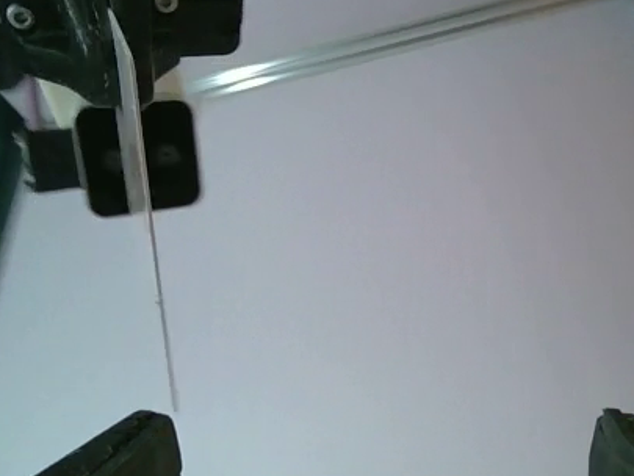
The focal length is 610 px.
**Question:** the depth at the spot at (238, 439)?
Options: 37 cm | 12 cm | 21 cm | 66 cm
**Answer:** 66 cm

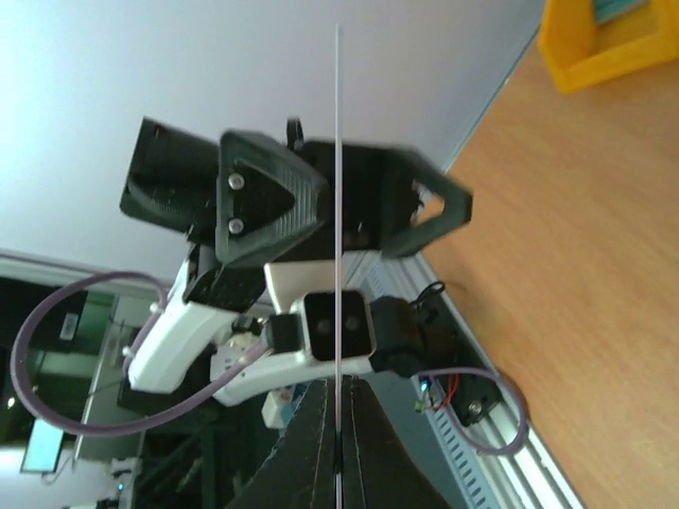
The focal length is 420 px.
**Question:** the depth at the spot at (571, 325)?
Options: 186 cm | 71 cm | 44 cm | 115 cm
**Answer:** 44 cm

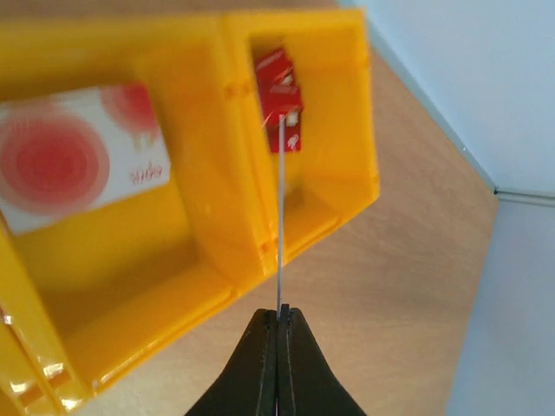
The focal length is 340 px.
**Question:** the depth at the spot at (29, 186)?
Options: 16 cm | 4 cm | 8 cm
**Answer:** 16 cm

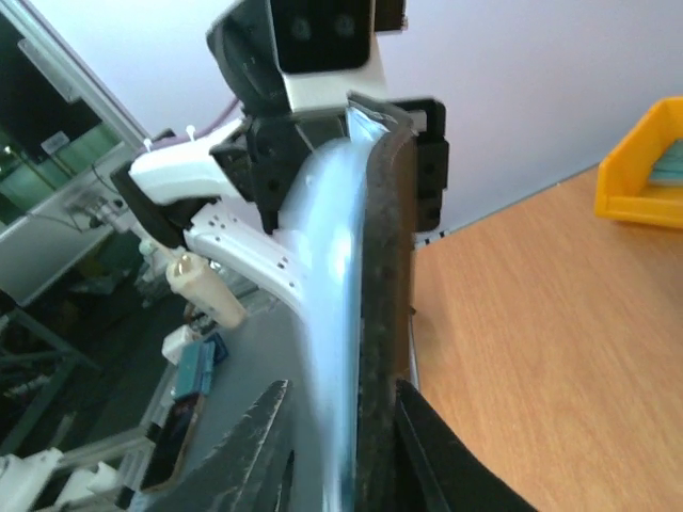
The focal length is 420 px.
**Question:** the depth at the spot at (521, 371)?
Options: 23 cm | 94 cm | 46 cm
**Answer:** 46 cm

